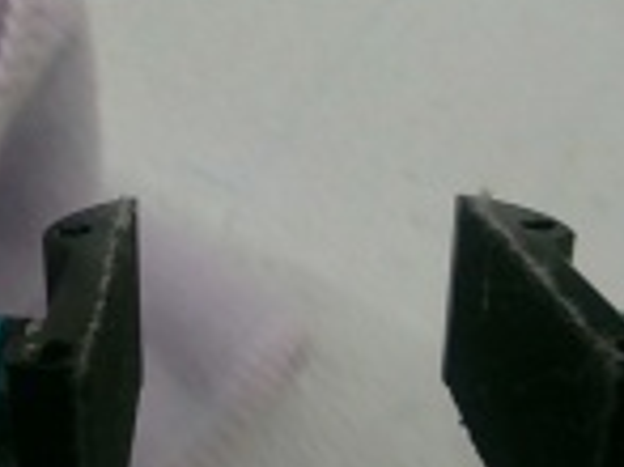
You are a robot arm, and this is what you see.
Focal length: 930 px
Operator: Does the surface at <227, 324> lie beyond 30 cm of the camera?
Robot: no
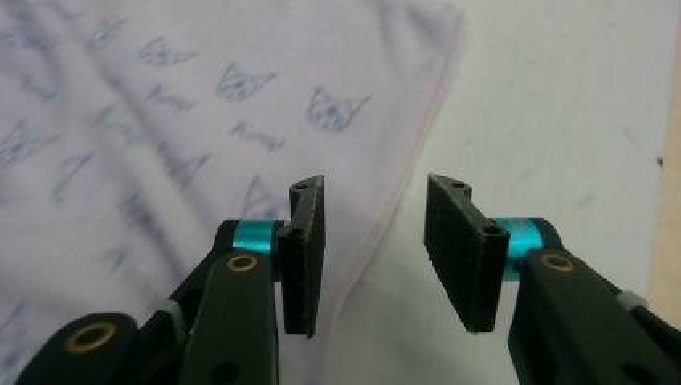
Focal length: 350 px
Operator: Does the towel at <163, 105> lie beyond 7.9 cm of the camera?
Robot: yes
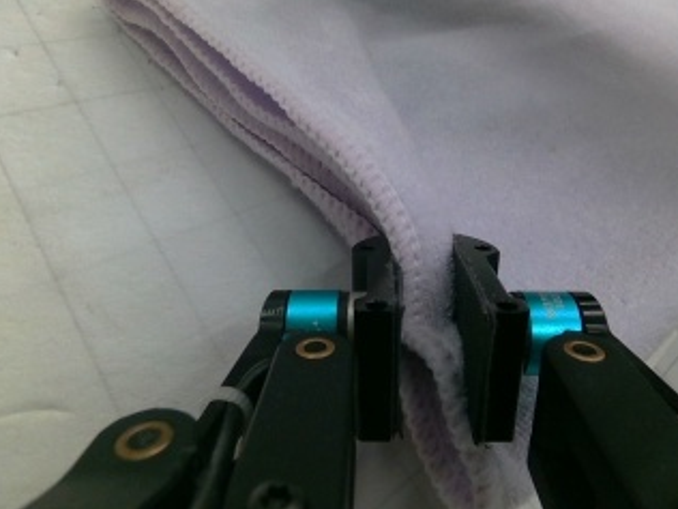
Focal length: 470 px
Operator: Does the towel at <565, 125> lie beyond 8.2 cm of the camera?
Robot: yes
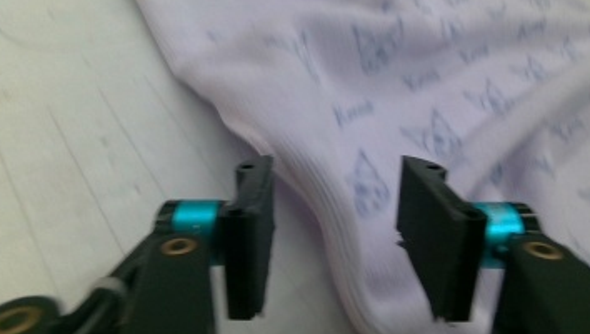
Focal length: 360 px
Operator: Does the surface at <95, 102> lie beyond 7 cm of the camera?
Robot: yes
